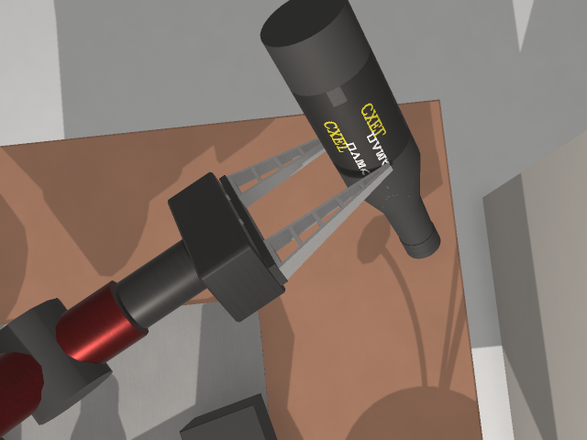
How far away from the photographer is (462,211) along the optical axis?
149.1 centimetres

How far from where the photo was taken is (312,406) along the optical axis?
2.063ft

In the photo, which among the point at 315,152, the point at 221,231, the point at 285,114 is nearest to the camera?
the point at 221,231

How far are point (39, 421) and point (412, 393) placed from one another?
0.981 feet

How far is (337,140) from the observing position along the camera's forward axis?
1.644 feet

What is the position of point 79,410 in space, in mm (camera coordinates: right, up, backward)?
(-183, -163, -632)

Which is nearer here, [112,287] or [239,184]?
[112,287]

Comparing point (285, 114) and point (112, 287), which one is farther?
point (285, 114)

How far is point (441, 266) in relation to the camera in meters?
0.638

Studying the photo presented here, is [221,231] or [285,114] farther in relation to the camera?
[285,114]

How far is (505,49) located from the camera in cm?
152.5

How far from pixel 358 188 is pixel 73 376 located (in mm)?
237

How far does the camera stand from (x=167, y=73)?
1.543m

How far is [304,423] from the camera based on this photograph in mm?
627

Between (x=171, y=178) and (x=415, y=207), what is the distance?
0.730 ft

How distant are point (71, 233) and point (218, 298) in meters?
0.216

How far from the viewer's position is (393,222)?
1.891 ft

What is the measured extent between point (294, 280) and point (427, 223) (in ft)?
0.426

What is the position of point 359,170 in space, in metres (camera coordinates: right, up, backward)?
(0.046, 0.035, -0.517)

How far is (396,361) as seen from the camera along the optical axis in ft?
2.069

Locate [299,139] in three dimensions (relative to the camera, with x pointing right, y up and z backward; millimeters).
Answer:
(5, 71, -655)

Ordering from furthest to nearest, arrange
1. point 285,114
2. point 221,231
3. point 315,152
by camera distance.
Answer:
point 285,114 → point 315,152 → point 221,231

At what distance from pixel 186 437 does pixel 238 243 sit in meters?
0.170
